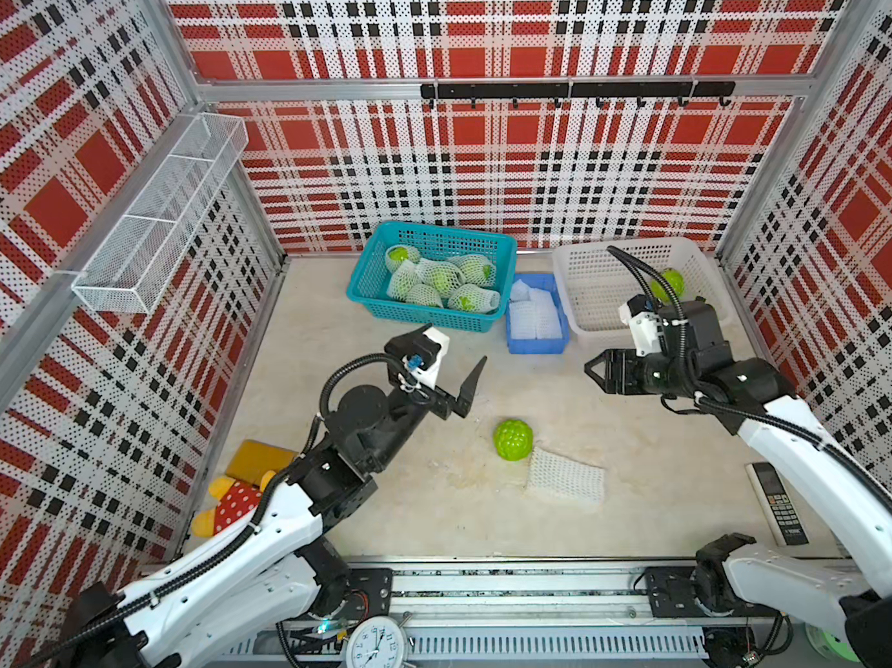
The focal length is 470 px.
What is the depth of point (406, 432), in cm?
60.7
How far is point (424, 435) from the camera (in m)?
0.921
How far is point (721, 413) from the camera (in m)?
0.535
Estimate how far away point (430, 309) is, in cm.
104.2
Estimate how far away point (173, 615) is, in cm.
42.5
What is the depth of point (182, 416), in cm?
89.5
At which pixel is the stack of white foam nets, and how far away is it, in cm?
(533, 314), 105.8 cm
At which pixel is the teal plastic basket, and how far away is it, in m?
(368, 279), 1.102 m
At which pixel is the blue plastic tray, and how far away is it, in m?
(545, 281), 1.124 m
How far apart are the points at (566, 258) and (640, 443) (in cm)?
43.7
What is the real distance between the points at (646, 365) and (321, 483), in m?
0.449
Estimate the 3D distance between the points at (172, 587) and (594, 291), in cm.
94.5
